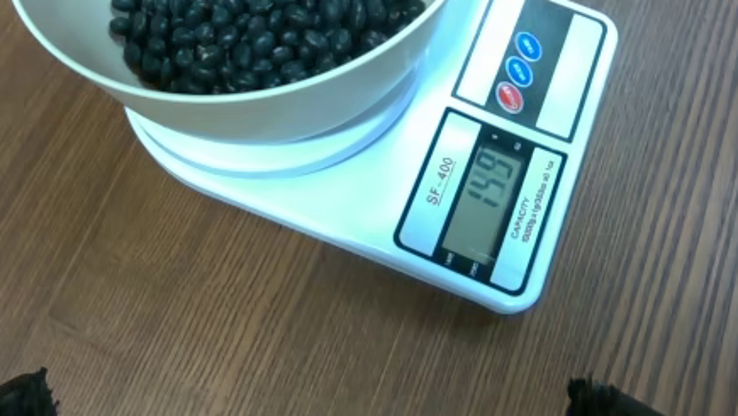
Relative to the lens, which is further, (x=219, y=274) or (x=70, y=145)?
(x=70, y=145)

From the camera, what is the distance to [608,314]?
23.7 cm

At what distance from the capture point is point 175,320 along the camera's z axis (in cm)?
23.6

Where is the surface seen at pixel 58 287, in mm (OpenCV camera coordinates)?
(-143, 37, 241)

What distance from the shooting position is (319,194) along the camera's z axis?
0.232 metres

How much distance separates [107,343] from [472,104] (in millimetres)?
192

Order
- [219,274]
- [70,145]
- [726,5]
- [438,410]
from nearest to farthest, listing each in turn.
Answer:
1. [438,410]
2. [219,274]
3. [70,145]
4. [726,5]

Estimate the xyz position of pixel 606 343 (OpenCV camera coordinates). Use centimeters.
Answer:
(9.7, 5.6, 23.3)

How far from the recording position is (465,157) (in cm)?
23.9

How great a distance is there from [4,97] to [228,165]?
15.3cm

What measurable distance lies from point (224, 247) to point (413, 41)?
131 mm

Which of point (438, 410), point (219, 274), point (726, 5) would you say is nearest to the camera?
point (438, 410)

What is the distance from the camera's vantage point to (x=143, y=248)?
24.8 centimetres

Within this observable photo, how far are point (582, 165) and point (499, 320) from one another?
0.083 metres

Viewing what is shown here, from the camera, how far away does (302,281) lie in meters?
0.242

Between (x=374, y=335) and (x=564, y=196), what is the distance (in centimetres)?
9.9

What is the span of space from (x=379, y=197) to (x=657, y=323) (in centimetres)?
12.6

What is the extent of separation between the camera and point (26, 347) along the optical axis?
0.761 feet

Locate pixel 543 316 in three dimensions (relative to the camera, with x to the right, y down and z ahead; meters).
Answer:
(0.073, 0.046, 0.237)

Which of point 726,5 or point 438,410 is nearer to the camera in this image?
point 438,410

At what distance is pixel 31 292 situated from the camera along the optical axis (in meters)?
0.241

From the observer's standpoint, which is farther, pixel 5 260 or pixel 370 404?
pixel 5 260

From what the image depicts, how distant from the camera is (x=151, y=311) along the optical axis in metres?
0.237
